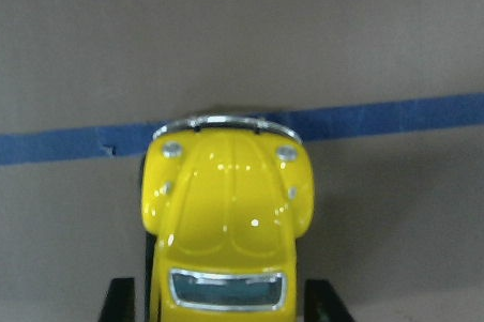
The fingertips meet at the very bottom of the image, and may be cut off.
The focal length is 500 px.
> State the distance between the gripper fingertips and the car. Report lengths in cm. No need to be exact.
About 4 cm
